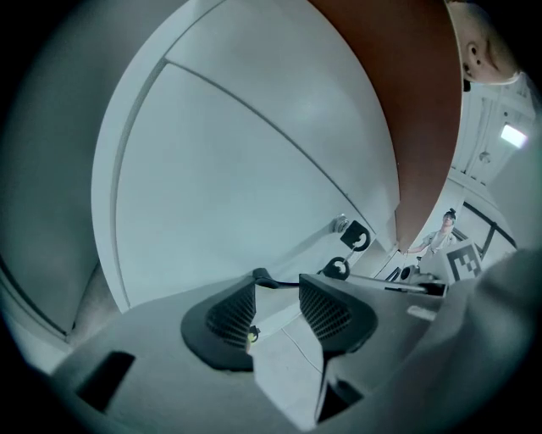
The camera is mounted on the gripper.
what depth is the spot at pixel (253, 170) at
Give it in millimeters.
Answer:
Estimated at 61 mm.
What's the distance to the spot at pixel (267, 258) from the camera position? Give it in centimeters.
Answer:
It's roughly 10.0 cm from the lens.
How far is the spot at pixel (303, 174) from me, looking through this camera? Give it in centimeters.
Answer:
7.4 cm or so.
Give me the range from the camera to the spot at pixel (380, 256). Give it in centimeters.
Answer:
Depth: 52.5 cm.
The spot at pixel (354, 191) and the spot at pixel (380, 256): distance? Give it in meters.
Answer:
~0.666 m
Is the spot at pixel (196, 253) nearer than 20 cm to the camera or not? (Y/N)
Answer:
Y.
